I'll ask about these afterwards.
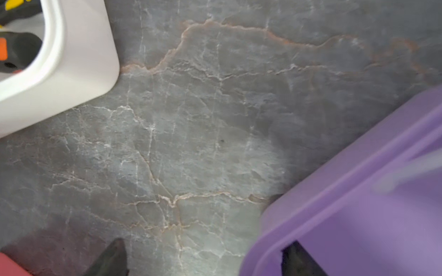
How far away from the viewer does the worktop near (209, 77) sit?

7 inches.

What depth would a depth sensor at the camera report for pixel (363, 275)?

6 inches.

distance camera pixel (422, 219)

6 inches.

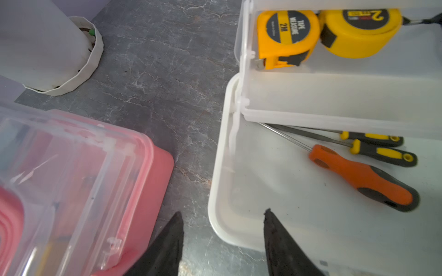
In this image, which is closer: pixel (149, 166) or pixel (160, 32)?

Pixel (149, 166).

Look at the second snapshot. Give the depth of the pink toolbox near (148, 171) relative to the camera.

6 inches.

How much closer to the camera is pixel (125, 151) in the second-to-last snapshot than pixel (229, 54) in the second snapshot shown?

3 inches.

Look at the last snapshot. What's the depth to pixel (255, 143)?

8 inches.

